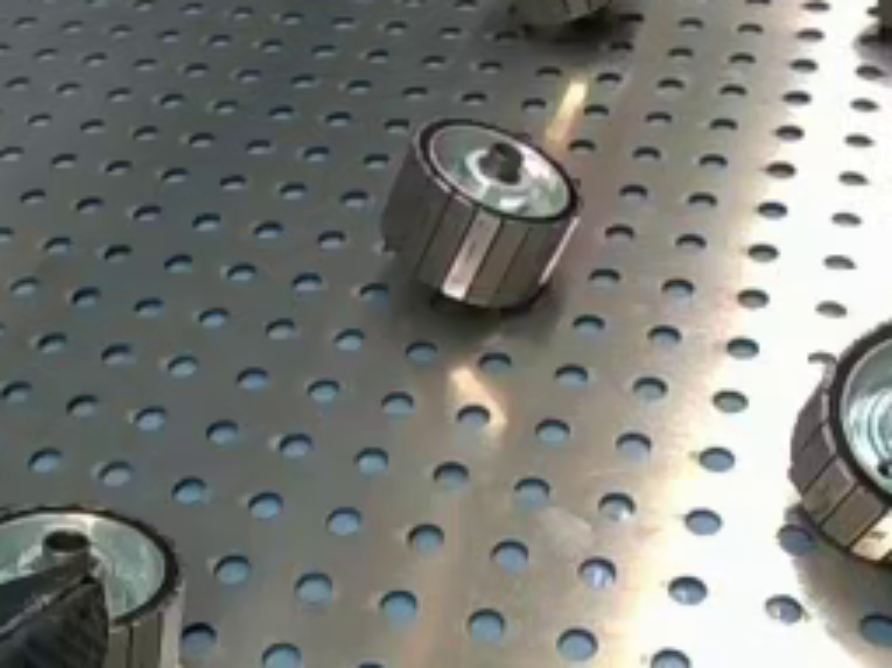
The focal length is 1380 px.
Determine the physical width of the metal roller located at <477, 218>. [metres] Number only.
0.04
